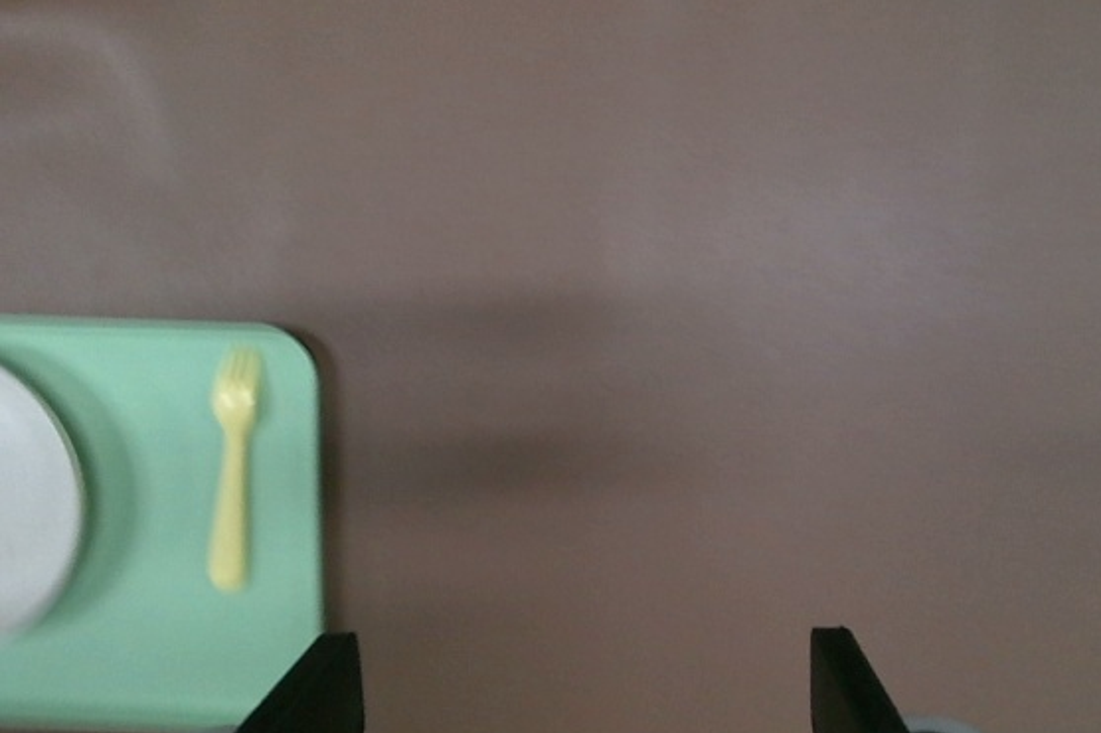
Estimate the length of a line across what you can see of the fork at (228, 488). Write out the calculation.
Actual size: about 15.8 cm
Edge pixels: (222, 589), (238, 348)
Size in pixels = sqrt((238 - 222)^2 + (589 - 348)^2) = 242 px
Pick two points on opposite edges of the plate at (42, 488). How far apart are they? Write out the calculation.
Actual size: about 14.4 cm
Edge pixels: (41, 402), (41, 617)
Size in pixels = 617 - 402 = 215 px
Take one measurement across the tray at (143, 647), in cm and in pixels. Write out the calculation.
Actual size: about 27.3 cm
Edge pixels: (161, 323), (161, 730)
Size in pixels = 730 - 323 = 407 px
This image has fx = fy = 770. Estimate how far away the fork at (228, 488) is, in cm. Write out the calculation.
Distance from the camera = focal length * actual size / size in pixels = 770 * 15.8 / 242 = 50.3 cm
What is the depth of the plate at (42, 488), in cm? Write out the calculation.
Distance from the camera = focal length * actual size / size in pixels = 770 * 14.4 / 215 = 51.6 cm
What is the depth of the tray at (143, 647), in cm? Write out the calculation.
Distance from the camera = focal length * actual size / size in pixels = 770 * 27.3 / 407 = 51.6 cm
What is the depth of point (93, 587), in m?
0.500
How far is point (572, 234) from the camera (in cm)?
46.9
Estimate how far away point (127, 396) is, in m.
0.488
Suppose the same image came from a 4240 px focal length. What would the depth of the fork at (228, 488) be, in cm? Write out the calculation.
Distance from the camera = focal length * actual size / size in pixels = 4240 * 15.8 / 242 = 276.8 cm
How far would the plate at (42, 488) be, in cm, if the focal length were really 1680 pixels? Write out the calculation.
Distance from the camera = focal length * actual size / size in pixels = 1680 * 14.4 / 215 = 112.5 cm
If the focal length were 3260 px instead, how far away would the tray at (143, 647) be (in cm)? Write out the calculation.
Distance from the camera = focal length * actual size / size in pixels = 3260 * 27.3 / 407 = 218.7 cm
